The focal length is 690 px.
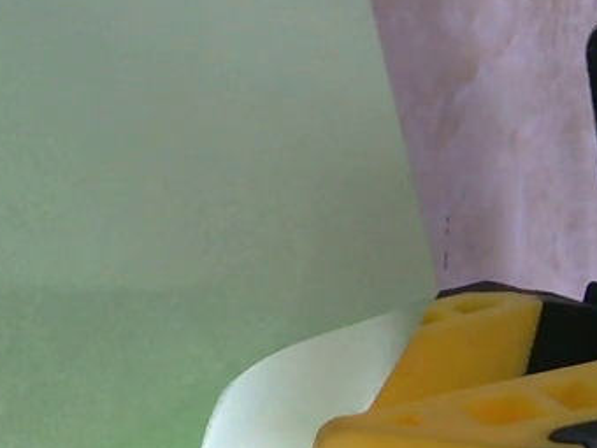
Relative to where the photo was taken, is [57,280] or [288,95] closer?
[57,280]

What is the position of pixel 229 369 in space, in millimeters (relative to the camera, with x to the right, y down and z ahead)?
(-18, 38, 180)

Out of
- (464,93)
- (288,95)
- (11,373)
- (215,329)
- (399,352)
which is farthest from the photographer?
(464,93)

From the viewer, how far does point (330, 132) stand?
0.721 feet

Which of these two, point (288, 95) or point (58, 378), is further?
point (288, 95)

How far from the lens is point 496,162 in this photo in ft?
1.047

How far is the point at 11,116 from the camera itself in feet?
0.433

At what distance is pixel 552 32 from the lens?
0.376m

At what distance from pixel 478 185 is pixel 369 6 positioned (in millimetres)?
99

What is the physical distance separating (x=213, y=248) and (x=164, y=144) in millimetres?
30

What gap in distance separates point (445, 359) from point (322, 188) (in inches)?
3.00

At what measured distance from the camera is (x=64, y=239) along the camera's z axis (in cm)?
14.0

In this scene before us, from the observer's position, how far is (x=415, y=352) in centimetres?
15.4

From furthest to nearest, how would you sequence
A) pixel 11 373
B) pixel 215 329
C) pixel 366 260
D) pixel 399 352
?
1. pixel 366 260
2. pixel 215 329
3. pixel 399 352
4. pixel 11 373

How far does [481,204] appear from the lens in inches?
12.08

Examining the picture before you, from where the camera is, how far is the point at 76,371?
141 millimetres

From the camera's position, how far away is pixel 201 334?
0.172 metres

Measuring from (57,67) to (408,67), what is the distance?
148 mm

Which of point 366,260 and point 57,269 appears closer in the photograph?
point 57,269

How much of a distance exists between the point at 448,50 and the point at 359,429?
0.675 ft

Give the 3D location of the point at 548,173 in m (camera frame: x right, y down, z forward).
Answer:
(0.123, -0.024, 0.371)

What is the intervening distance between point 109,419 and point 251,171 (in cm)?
7.7

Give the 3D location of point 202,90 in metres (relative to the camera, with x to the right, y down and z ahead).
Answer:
(-0.024, -0.033, 0.176)
